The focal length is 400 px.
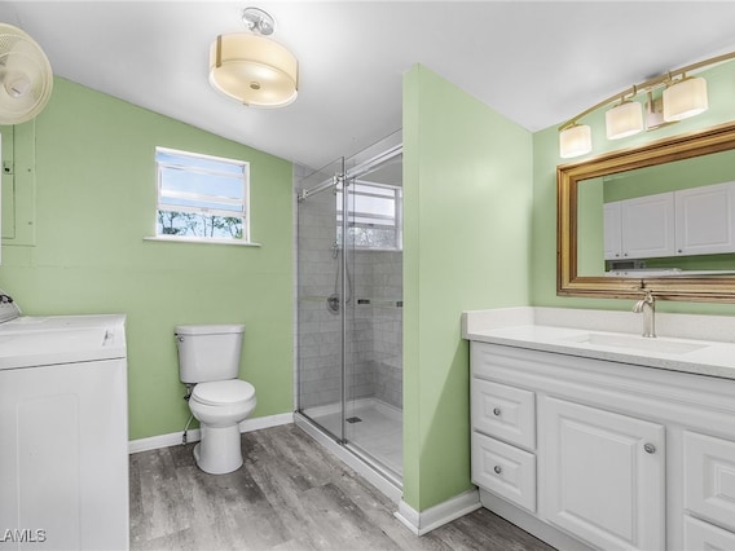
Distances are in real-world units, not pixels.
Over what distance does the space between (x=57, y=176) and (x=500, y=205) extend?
2666 millimetres

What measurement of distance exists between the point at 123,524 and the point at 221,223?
214 cm

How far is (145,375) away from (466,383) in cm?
211

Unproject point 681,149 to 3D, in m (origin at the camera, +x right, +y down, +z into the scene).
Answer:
(1.41, -0.56, 1.80)

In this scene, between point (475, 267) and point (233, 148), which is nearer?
point (475, 267)

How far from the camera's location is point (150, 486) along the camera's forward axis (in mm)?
2237

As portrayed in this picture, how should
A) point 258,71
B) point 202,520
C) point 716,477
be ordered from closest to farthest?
point 716,477
point 258,71
point 202,520

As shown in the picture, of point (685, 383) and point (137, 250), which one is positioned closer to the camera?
point (685, 383)

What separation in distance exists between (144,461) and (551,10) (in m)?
3.18

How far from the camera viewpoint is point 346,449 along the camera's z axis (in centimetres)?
257

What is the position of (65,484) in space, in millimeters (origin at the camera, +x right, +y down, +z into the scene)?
(-928, 643, 1247)

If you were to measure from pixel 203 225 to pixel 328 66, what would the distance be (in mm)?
1596

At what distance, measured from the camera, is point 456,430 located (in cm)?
200

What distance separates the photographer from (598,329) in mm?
2068

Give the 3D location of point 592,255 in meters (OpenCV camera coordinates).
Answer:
(1.20, -0.11, 2.14)

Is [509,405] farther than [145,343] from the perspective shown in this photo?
No

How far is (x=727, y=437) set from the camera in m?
1.21

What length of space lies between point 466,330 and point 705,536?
1.09 m

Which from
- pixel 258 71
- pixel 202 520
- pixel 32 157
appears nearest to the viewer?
pixel 258 71

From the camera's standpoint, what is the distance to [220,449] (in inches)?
94.9

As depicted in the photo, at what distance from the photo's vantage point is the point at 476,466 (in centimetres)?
198

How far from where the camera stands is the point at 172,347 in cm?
282

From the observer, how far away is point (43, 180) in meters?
2.46
